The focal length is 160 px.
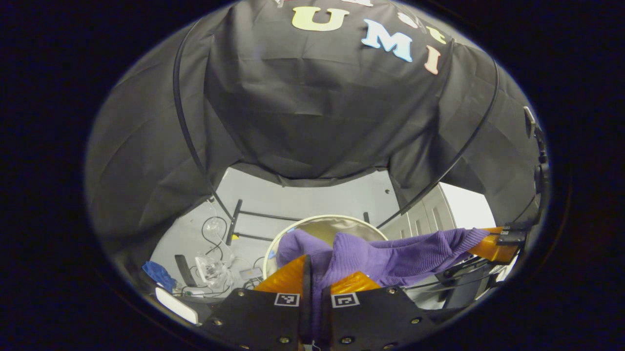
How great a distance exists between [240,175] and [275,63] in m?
0.730

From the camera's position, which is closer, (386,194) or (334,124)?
(334,124)

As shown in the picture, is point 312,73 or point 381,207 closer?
point 312,73

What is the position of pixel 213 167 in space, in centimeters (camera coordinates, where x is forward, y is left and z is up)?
(79.7, 59.4, 6.9)

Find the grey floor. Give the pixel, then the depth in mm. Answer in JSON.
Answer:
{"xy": [302, 200], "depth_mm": 895}

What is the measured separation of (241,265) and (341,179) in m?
0.841

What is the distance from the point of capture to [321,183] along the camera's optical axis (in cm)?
99.3

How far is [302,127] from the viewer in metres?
0.768

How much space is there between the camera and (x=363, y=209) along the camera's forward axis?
38.55 inches

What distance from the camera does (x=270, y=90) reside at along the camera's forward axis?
2.079ft

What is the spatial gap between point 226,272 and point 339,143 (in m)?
0.944

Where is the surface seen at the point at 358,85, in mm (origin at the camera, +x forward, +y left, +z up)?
(604, -221, 512)

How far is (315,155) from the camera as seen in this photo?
2.878 ft

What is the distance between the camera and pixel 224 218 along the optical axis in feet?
2.394

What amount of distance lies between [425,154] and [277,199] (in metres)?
1.079

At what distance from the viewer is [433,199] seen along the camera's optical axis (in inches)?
20.25

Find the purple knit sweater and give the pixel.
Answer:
(390, 253)

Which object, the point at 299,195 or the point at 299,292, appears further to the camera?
the point at 299,195

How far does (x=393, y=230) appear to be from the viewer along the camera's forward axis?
0.759m
